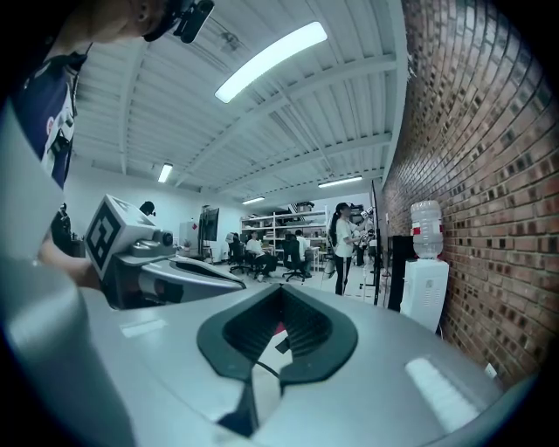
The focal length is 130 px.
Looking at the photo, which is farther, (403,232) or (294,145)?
(294,145)

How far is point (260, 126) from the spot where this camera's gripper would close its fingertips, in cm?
251.2

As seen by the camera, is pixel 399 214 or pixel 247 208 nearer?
pixel 399 214

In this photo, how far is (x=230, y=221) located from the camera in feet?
16.898

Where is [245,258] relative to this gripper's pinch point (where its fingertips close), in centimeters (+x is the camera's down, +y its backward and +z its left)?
(115.0, -381.8, 115.1)

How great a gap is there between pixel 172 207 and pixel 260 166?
3.155 meters

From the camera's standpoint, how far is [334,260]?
1818mm

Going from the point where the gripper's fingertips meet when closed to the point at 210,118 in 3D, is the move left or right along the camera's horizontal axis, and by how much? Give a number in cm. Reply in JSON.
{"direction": "left", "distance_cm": 114.5}

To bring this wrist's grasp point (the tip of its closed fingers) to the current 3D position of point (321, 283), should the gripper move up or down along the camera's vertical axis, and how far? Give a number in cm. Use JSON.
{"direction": "down", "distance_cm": 138.0}

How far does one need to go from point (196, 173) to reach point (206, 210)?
1.484 metres

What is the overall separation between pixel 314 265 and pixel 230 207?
395.0 centimetres

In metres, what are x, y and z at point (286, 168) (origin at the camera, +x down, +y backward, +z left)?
(-1.249, -3.022, -0.091)

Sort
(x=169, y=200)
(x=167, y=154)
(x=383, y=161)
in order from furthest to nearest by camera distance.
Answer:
(x=169, y=200)
(x=383, y=161)
(x=167, y=154)

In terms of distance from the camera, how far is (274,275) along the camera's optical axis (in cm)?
350.8

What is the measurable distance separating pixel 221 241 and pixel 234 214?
124.9cm

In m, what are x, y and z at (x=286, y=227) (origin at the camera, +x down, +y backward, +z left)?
(0.249, -4.547, -0.133)

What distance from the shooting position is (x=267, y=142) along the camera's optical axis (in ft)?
7.909

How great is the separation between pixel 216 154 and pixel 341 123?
266.1 cm

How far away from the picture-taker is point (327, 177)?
3.902 meters

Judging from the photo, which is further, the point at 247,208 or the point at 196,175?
the point at 247,208

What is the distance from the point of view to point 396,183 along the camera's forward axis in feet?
6.378

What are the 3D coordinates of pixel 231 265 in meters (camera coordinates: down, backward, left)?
(1.667, -4.482, 1.901)

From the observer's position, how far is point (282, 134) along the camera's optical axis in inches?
85.51

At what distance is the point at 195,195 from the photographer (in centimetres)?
420.8

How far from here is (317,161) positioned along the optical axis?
3048 millimetres

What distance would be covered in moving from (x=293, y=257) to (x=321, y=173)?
98.68 inches

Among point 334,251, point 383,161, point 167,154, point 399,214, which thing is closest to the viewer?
point 334,251
